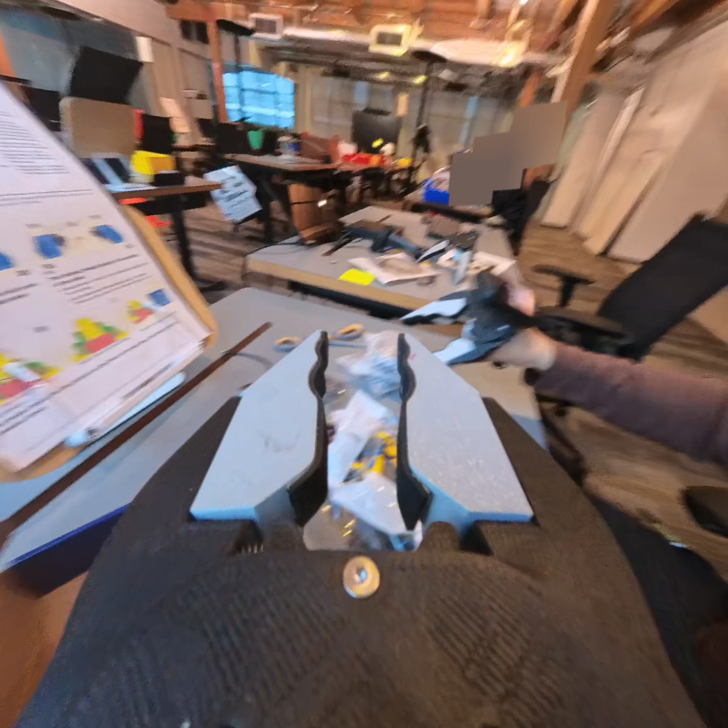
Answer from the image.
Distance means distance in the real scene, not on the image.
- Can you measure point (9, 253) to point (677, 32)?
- around 815.4 centimetres
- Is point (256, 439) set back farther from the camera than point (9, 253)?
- no
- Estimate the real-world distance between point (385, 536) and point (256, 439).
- around 29.4 centimetres
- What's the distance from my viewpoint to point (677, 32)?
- around 454.5 centimetres
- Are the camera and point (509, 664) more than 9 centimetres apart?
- no
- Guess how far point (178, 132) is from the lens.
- around 475.4 centimetres
